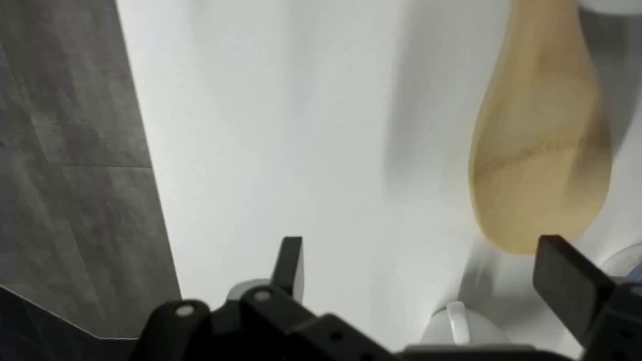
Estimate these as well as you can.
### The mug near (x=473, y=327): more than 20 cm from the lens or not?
Yes.

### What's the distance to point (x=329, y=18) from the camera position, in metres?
0.182 m.

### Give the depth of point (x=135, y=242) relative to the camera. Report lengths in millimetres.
1440 mm.

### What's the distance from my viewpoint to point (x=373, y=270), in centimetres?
25.2 cm.

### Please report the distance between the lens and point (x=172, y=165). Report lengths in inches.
8.7 in.

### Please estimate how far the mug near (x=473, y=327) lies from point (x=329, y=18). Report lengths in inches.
7.1 in.

